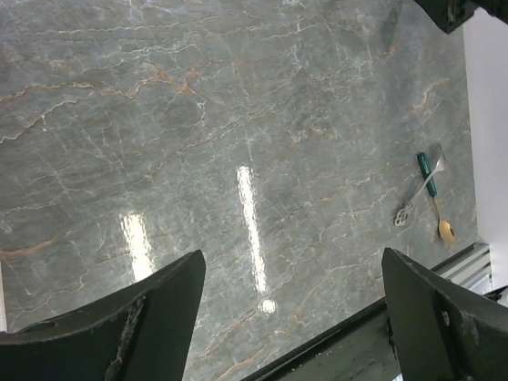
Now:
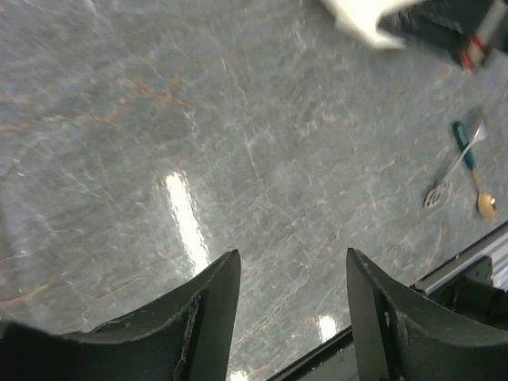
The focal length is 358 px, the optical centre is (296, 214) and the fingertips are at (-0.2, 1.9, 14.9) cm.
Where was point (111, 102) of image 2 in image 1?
[134, 81]
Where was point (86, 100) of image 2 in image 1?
[113, 75]
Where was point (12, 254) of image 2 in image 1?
[22, 205]
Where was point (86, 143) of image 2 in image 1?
[108, 112]
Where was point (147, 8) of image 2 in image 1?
[174, 9]
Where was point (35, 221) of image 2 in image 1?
[49, 176]
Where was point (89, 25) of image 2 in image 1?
[125, 13]
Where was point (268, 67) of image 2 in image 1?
[269, 77]
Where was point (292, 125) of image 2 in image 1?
[286, 130]
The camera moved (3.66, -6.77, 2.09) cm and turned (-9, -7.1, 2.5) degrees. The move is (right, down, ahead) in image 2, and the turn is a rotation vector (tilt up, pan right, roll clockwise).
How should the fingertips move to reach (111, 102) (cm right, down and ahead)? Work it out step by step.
In image 1: (134, 81)
Lens distortion: small
Without the rotation = (134, 81) rotated by (9, 7.1, -2.5) degrees = (169, 28)
Parallax in y = 28 - 102 = -74 px
Pixels from centre = 28 - 214 = -186 px
Depth = (focal length * move down - pixels from centre * move ahead) / parallax = (358 * (-6.77) - (-186) * 2.09) / (-74) = (-2423.66 - (-388.74)) / (-74) = -2034.92 / (-74) = 27.5 cm
Right of the camera ≈ -14.5 cm
Down from the camera ≈ -8.6 cm
Offset = (right, down, depth) - fingertips = (-14.5, -8.6, 27.5) - (-0.2, 1.9, 14.9) = (-14.3, -10.5, 12.6) cm
Would closing now pinch that exact spot? no
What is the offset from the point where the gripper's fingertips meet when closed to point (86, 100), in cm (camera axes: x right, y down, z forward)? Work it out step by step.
In image 1: (113, 75)
Lens distortion: small
Without the rotation = (113, 75) rotated by (9, 7.1, -2.5) degrees = (148, 23)
Parallax in y = 23 - 100 = -77 px
Pixels from centre = 23 - 214 = -191 px
Depth = (focal length * move down - pixels from centre * move ahead) / parallax = (358 * (-6.77) - (-191) * 2.09) / (-77) = (-2423.66 - (-399.19)) / (-77) = -2024.47 / (-77) = 26.3 cm
Right of the camera = (x - centre x) * depth / focal length = (86 - 296) * 26.3 / 358 = -15.4 cm
Down from the camera = (y - centre y) * depth / focal length = (100 - 214) * 26.3 / 358 = -8.4 cm
Offset = (right, down, depth) - fingertips = (-15.4, -8.4, 26.3) - (-0.2, 1.9, 14.9) = (-15.2, -10.3, 11.4) cm
Would closing now pinch that exact spot? no
